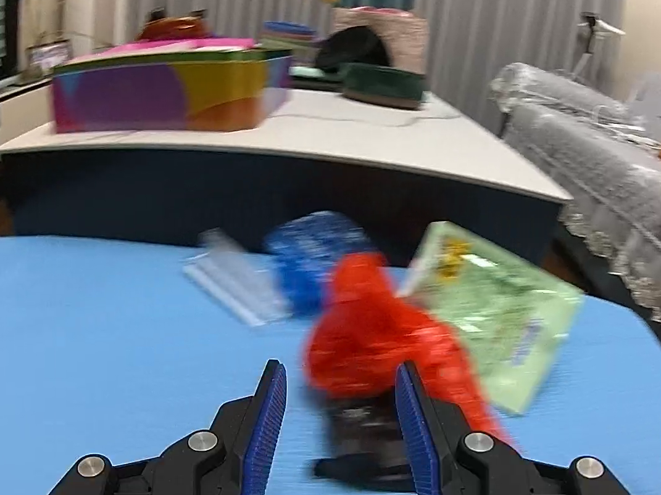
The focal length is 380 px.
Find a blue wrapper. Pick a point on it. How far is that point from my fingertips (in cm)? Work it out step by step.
Where the fingertips would meet: pixel (342, 374), depth ≈ 13.1 cm
Blue wrapper: pixel (318, 262), depth ≈ 26.8 cm
Ahead = object depth − fingertip depth = 26.8 − 13.1 = 13.7 cm
Right of the fingertips ≈ -1.7 cm
Down from the fingertips ≈ -4.4 cm
Straight-line distance = √(ahead² + right² + down²) = √(13.7² + (-1.7)² + (-4.4)²) = 14.5 cm
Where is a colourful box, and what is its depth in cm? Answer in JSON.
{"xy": [170, 89], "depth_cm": 27.9}
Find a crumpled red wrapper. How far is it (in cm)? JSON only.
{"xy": [367, 330], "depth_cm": 18.7}
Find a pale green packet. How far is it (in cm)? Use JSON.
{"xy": [497, 317], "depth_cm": 24.6}
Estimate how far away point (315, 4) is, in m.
1.611
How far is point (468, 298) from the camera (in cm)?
25.4
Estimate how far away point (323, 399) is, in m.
0.215
